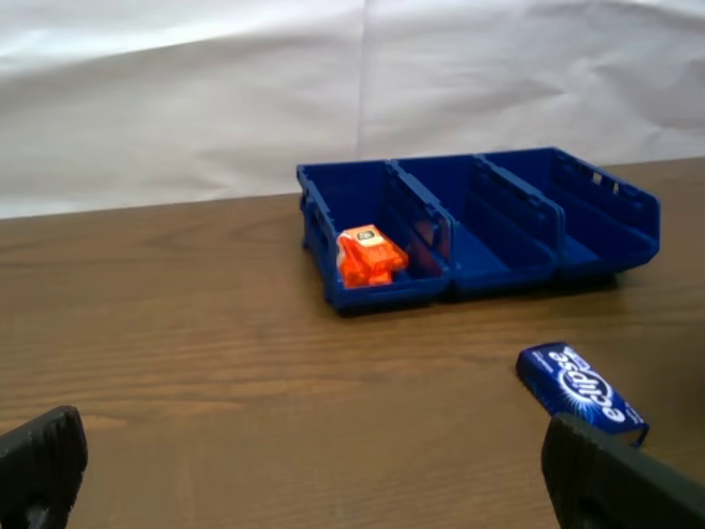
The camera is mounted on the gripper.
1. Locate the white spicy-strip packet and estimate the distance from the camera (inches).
White spicy-strip packet not found
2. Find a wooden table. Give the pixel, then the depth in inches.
[137, 338], 14 inches
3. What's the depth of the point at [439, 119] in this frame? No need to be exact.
About 24 inches
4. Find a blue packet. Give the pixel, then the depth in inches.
[582, 390], 12 inches
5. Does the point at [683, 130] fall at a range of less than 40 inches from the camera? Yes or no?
Yes
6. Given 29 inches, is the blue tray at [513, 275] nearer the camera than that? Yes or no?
Yes
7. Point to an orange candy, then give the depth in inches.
[369, 256], 16 inches
